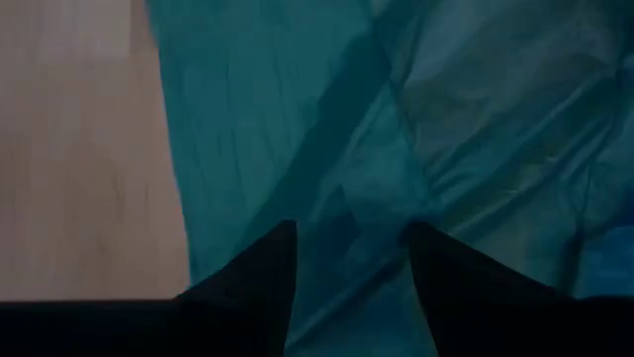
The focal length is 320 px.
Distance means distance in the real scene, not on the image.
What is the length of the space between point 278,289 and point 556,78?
164 mm

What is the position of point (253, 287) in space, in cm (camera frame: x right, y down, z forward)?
(-1.5, 2.1, 6.3)

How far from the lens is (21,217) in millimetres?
157

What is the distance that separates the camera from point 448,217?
14.3 cm

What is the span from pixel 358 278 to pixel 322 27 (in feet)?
0.410

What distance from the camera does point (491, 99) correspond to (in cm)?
15.3

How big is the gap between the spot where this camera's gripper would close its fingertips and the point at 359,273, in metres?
0.038

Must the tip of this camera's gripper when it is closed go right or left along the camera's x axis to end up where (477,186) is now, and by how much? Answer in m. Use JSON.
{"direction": "right", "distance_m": 0.059}

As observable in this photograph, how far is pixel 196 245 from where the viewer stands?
0.150m

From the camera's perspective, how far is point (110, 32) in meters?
0.174

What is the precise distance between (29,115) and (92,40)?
0.051m

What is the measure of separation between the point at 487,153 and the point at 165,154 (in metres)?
0.157

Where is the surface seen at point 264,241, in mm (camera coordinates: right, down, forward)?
(-17, 17, 87)

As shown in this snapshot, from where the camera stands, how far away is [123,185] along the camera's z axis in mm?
160

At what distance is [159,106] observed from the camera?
0.165 metres

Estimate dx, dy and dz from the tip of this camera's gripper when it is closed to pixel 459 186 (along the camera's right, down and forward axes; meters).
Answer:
(0.050, -0.015, 0.036)

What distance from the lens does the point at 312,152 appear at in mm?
154

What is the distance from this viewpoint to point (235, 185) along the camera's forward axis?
15.4 cm

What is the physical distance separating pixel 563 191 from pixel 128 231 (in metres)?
0.208

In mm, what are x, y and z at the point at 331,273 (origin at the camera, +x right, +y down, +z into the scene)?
(2, 41, 140)

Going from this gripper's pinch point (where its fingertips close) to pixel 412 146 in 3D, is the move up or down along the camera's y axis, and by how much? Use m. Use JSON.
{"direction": "up", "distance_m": 0.034}

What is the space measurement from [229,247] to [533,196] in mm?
143
